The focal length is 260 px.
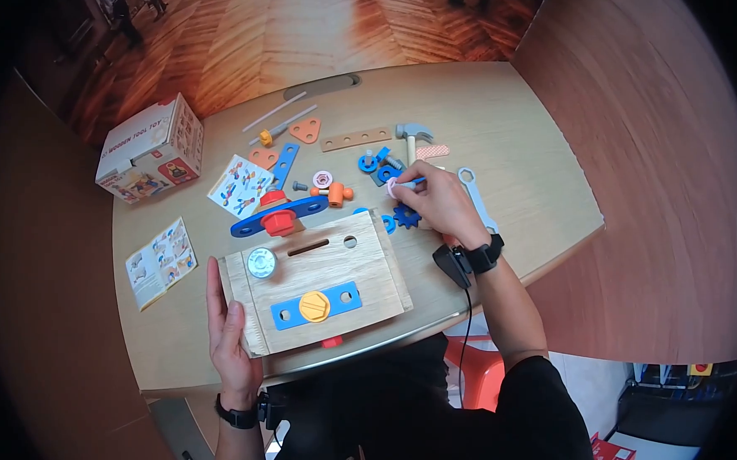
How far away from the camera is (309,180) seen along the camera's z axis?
0.435 m

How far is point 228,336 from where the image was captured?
0.229 meters

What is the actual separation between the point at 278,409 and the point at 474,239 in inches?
13.43

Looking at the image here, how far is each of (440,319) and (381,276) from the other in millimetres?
182

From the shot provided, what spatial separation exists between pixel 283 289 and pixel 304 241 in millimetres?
59

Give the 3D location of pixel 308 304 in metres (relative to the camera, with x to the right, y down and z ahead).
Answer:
(-0.063, 0.077, 0.254)

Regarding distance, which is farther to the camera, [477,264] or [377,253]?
[477,264]

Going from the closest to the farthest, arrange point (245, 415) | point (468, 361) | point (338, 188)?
point (245, 415) < point (338, 188) < point (468, 361)

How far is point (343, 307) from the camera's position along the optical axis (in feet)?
0.877

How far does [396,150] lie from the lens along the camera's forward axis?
47.1 cm

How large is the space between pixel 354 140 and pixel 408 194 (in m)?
0.182

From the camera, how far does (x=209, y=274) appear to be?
0.860 ft

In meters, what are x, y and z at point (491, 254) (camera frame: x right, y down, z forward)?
(0.158, 0.031, 0.303)

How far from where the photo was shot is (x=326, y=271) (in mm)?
280

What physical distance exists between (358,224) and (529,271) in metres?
0.362

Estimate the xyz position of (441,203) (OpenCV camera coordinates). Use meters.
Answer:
(0.094, -0.035, 0.322)

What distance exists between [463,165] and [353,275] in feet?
1.074

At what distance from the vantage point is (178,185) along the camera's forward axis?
0.417 m

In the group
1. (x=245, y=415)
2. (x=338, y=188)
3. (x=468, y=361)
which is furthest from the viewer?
(x=468, y=361)

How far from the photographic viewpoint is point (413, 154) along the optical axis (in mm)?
454

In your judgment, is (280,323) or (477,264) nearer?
(280,323)

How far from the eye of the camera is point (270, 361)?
1.151 feet
